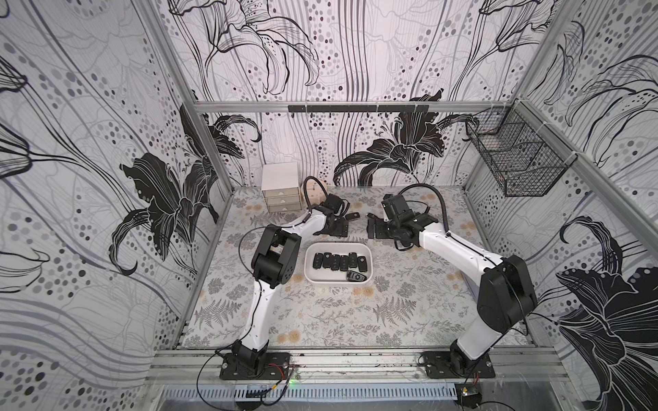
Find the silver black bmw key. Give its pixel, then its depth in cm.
(351, 275), 92.6 cm
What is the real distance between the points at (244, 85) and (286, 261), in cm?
67.4
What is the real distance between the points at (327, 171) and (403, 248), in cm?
59.9
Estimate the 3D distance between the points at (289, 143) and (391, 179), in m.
0.525
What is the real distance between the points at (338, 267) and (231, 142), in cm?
68.7
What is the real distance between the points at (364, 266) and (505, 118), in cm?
77.9
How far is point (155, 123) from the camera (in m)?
0.759
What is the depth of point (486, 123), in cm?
99.6
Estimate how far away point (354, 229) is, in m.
1.078
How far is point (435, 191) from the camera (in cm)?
70.4
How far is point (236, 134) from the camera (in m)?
1.040
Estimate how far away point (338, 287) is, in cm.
91.4
